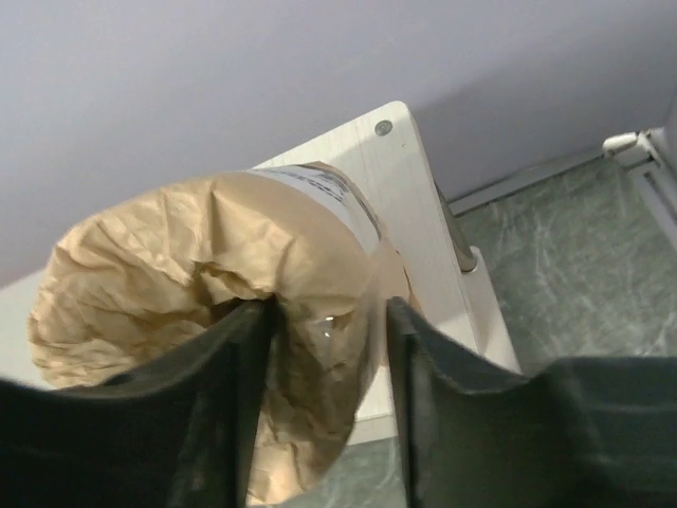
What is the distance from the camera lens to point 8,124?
39.0 centimetres

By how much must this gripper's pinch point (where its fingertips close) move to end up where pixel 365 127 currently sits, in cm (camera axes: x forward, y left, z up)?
(14.5, -1.7, 10.4)

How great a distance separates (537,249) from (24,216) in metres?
0.649

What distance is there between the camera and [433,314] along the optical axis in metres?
0.223

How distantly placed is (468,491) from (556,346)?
19.46 inches

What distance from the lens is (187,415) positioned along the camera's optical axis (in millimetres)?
63

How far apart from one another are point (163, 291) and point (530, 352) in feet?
1.618

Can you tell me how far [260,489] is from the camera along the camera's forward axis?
0.420ft

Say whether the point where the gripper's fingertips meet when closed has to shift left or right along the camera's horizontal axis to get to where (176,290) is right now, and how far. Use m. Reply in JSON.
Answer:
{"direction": "left", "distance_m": 0.046}

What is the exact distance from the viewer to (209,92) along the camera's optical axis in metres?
0.395

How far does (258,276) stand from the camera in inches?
4.53

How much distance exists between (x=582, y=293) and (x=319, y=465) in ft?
1.580

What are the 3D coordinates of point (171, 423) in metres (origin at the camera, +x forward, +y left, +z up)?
(0.058, 0.024, -0.024)

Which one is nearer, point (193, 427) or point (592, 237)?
point (193, 427)

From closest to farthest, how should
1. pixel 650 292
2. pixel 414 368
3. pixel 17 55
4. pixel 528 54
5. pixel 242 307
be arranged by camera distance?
pixel 414 368, pixel 242 307, pixel 17 55, pixel 528 54, pixel 650 292

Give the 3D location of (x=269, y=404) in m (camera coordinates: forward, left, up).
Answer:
(0.129, 0.024, -0.048)

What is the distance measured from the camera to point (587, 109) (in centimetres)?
49.8

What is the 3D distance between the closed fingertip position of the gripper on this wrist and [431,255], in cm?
10.2

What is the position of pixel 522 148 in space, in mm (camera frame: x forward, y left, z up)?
(550, -233, 136)

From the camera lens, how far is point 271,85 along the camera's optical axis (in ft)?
1.306

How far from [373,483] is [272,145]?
44.1 centimetres

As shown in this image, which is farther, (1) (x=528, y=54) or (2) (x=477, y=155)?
(2) (x=477, y=155)

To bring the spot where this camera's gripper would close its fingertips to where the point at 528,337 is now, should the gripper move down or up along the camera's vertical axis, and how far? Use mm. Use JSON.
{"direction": "down", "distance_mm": 90}

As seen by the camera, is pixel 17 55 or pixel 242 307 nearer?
pixel 242 307

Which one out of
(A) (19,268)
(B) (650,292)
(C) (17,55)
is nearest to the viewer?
(C) (17,55)

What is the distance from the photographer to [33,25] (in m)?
0.320

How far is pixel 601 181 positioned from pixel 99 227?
0.594 m
